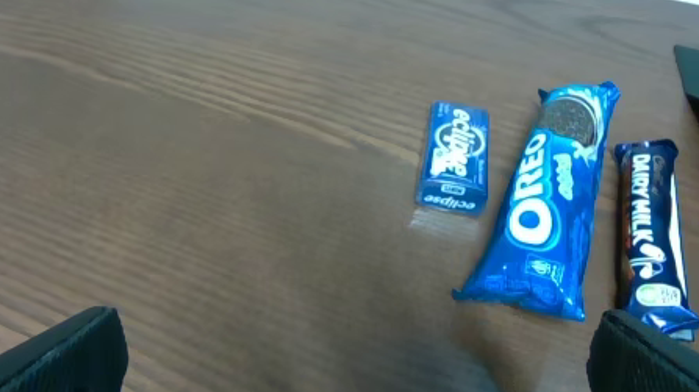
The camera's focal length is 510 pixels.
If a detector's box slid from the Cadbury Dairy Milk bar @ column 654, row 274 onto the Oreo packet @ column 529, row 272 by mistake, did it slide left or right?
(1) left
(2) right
(1) left
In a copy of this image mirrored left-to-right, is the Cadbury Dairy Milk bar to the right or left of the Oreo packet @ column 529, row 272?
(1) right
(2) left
(2) left
